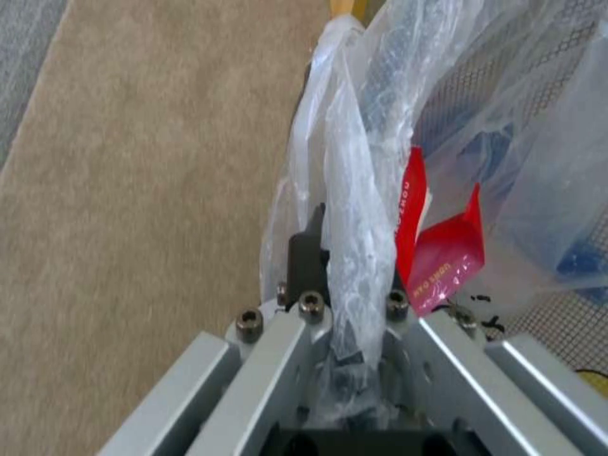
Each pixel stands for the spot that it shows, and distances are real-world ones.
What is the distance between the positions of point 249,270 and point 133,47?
40.5 cm

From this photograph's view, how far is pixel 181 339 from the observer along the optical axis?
0.41m

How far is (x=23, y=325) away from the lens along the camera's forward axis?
14.98 inches

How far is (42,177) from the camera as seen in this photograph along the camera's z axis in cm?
45.3

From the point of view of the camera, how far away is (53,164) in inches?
18.22

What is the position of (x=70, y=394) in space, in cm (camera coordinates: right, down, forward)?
(-28.2, 15.2, 36.3)

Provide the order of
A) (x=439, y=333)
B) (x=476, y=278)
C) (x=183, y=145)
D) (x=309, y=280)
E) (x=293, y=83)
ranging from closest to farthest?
(x=439, y=333) → (x=309, y=280) → (x=476, y=278) → (x=183, y=145) → (x=293, y=83)

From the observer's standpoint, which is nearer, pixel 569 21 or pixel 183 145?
pixel 569 21

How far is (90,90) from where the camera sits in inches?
20.55

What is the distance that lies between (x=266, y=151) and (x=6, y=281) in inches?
15.23

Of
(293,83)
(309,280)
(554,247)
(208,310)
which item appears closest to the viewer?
(309,280)

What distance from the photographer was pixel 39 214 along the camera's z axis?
0.43 meters

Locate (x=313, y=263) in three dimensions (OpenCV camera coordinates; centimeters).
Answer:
(0.4, 1.0, 11.6)

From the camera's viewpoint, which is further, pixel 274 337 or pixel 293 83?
pixel 293 83

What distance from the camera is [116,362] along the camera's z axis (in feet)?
1.26

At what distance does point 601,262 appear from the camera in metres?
0.18

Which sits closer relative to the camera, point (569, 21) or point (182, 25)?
point (569, 21)

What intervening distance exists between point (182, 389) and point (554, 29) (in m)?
0.20

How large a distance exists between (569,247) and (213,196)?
435 mm

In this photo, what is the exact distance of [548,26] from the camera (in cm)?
14.8

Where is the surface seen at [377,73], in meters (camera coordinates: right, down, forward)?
(0.027, -0.041, 0.109)

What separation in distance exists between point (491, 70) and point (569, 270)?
115mm

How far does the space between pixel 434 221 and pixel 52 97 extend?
23.97 inches
